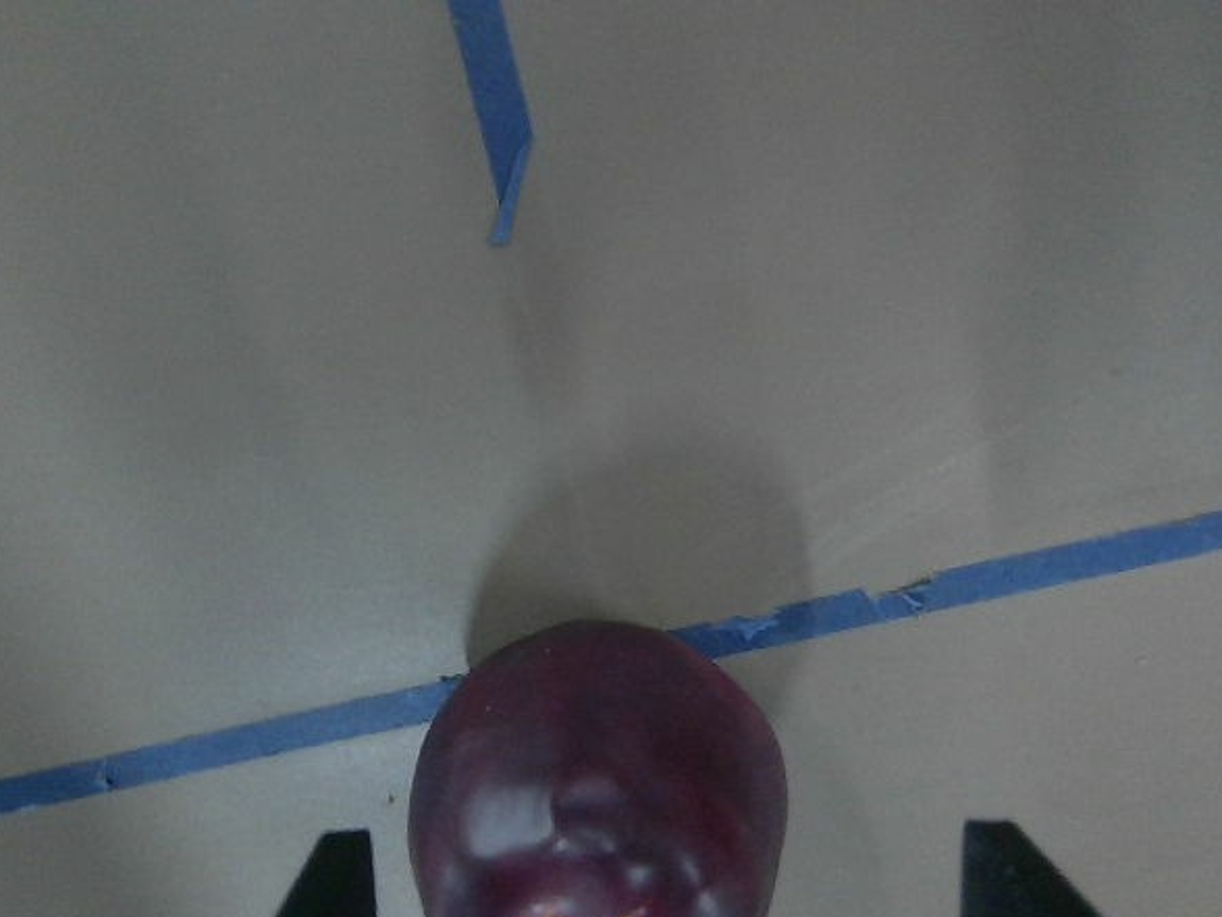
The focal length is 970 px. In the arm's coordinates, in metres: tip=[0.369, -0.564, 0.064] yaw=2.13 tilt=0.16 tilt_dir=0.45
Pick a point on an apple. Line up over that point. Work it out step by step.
Apple: pixel (597, 814)
Where the gripper would land: (661, 845)
Gap right in the image ≈ -0.010 m
Gap up in the image ≈ 0.003 m
Image right, in the arm's axes = (cos(yaw), sin(yaw)) = (cos(2.13), sin(2.13)) = (-0.531, 0.848)
Image up, in the arm's axes = (-sin(yaw), cos(yaw)) = (-0.848, -0.531)
Move = gap right × image right + gap up × image up = -0.010 × (-0.531, 0.848) + 0.003 × (-0.848, -0.531) = (0.003, -0.010) m
New position = tip + move = (0.369, -0.564) + (0.003, -0.010) = (0.372, -0.574) m
Length of the move = √(0.003² + (-0.010)²) = 0.010 m
Lined up already (within 0.02 m)? 0.010 < 0.02, so yes
